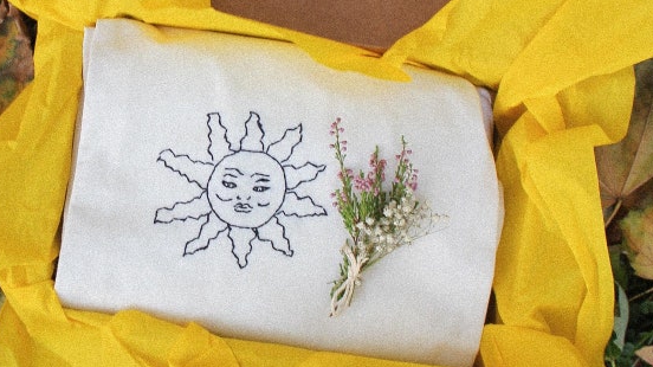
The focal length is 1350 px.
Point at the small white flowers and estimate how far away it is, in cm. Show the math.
Location: (375, 213)
Edge pixels: (333, 316), (401, 139)
Span in pixels = sqrt((401 - 333)^2 + (316 - 139)^2) = 190 px
True span ≈ 10.1 cm
Distance from the camera = focal length * true span / span in pixels = 1350 * 10.1 / 190 = 71.8 cm
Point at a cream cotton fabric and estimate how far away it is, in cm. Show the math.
Location: (266, 190)
Edge pixels: (81, 142), (490, 252)
Span in pixels = sqrt((490 - 81)^2 + (252 - 142)^2) = 424 px
True span ≈ 23.2 cm
Distance from the camera = focal length * true span / span in pixels = 1350 * 23.2 / 424 = 73.9 cm
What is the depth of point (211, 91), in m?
0.74
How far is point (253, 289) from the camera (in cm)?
73.4
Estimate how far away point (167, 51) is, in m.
0.75
